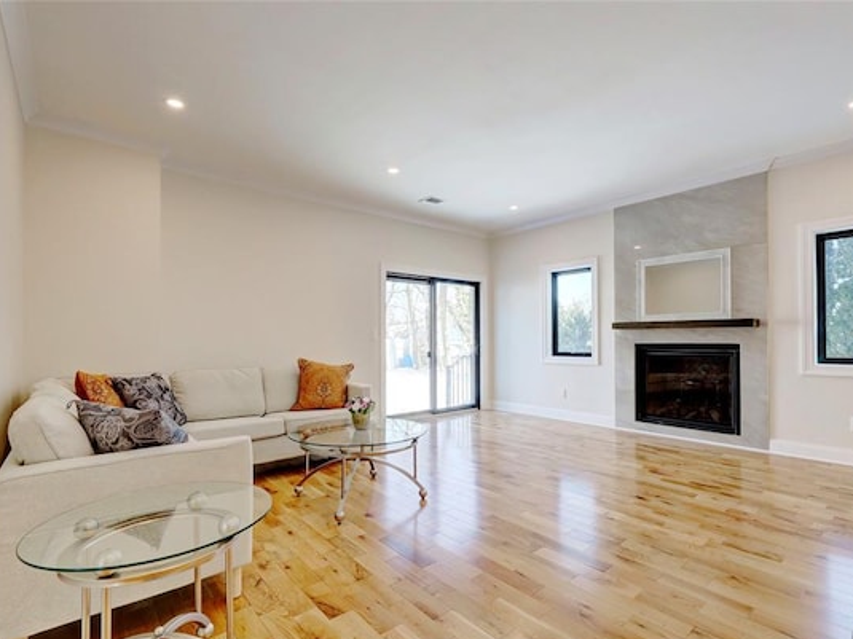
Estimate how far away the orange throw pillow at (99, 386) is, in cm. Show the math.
Opposite edges: (74, 391), (123, 401)
Physical size ~ 31.8 cm
Size in the image = sqrt((123 - 74)**2 + (401 - 391)**2) = 50 px
Focal length ~ 460 px
Distance = focal length * physical size / size in the image = 460 * 31.8 / 50 = 292.6 cm
